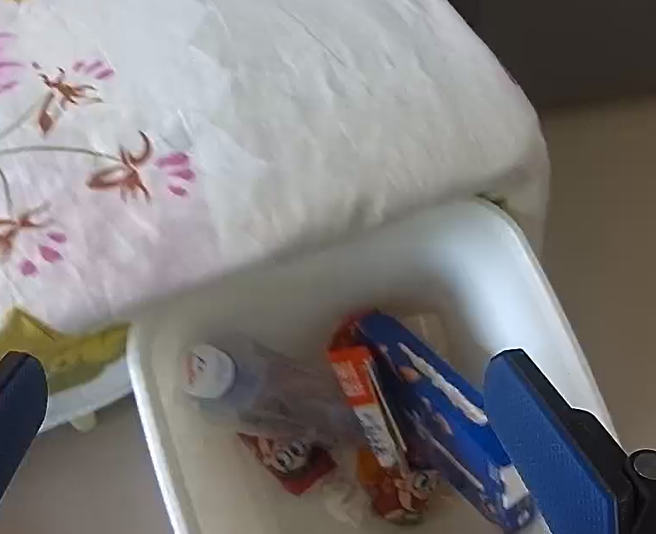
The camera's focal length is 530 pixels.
How far off is the spot at x=606, y=3 from whoever took this picture? Report lengths in centimetres. Format: JSON
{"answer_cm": 45.4}
How far into the scene is the spot at x=178, y=202, counting from the camera? Report lengths in centimetres. Format: JSON
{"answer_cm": 22.3}
Guess how far the spot at x=448, y=52 is from the lens. Report lengths in centimetres. Format: JSON
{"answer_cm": 27.7}
nearer the camera? the spot at x=322, y=387 or the spot at x=120, y=408
Format: JSON
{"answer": "spot at x=322, y=387"}
Tell me the distance from the viewpoint to the spot at x=231, y=185. Report lengths in centimetres. Format: JSON
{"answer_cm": 22.9}
